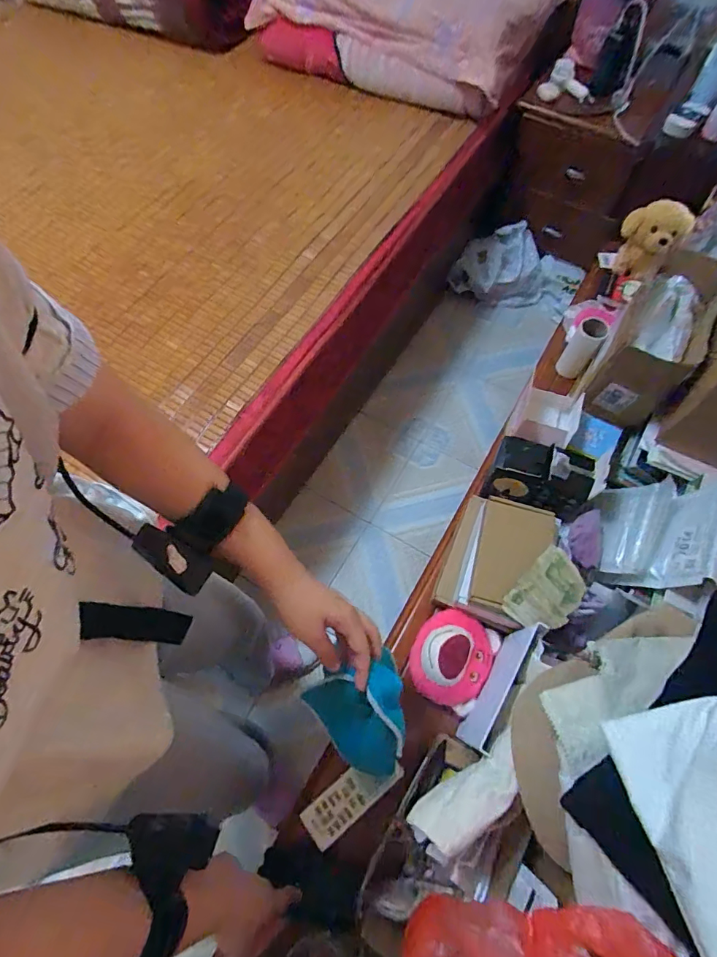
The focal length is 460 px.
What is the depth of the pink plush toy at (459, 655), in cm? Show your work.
Endpoints: (474, 618), (429, 702)
Actual size ~ 11.7 cm
Apparent size = sqrt((474 - 429)**2 + (702 - 618)**2) = 95 px
Distance = focal length * actual size / apparent size = 460 * 11.7 / 95 = 56.7 cm
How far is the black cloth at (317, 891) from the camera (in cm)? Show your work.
Endpoints: (259, 875), (358, 875)
Actual size ~ 10.7 cm
Apparent size = 358 - 259 = 99 px
Distance = focal length * actual size / apparent size = 460 * 10.7 / 99 = 49.7 cm
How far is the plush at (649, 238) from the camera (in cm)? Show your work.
Endpoints: (614, 273), (684, 204)
Actual size ~ 17.6 cm
Apparent size = sqrt((684 - 614)**2 + (273 - 204)**2) = 98 px
Distance = focal length * actual size / apparent size = 460 * 17.6 / 98 = 82.6 cm
